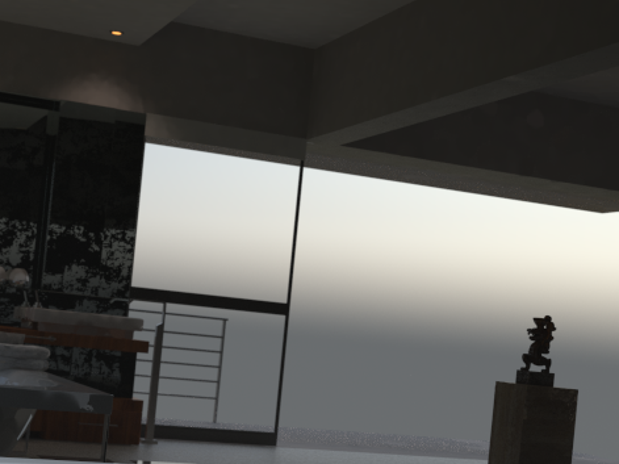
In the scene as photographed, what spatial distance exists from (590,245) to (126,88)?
184cm

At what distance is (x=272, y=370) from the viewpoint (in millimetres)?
3906

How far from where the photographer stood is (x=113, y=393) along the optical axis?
3.68m

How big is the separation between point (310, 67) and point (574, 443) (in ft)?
5.61

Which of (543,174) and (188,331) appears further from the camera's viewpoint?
(543,174)

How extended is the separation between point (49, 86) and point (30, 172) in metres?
0.28

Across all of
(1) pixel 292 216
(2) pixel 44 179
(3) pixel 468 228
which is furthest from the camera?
(3) pixel 468 228

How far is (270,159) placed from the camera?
12.9 ft

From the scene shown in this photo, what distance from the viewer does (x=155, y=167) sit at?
378 centimetres

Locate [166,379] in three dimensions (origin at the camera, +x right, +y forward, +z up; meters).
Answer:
(-0.47, 3.76, -0.48)

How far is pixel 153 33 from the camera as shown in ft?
12.5

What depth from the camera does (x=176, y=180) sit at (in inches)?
150

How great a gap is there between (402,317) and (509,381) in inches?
19.6

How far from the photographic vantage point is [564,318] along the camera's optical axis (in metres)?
4.38

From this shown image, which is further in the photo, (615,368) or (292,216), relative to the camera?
(615,368)

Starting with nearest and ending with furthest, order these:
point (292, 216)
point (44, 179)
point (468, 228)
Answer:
point (44, 179)
point (292, 216)
point (468, 228)

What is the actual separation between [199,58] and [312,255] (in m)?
0.76

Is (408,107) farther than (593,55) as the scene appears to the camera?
No

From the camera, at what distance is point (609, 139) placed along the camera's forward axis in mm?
4486

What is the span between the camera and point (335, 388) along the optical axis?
399 centimetres

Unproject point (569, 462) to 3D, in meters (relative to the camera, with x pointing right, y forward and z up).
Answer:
(0.97, 4.36, -0.86)

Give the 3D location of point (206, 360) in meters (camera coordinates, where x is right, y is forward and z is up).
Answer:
(-0.34, 3.82, -0.42)

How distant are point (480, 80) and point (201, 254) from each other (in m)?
1.23
